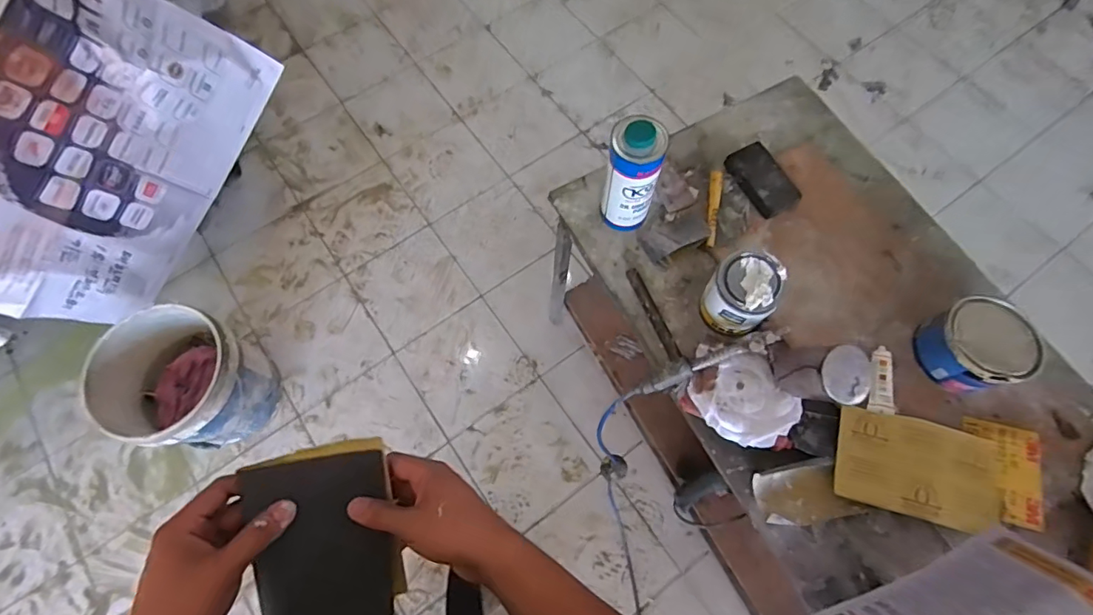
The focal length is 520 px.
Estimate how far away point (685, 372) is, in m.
0.749
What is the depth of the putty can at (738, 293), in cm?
78.7
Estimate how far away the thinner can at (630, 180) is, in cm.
83.0
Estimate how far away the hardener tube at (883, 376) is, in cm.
79.2
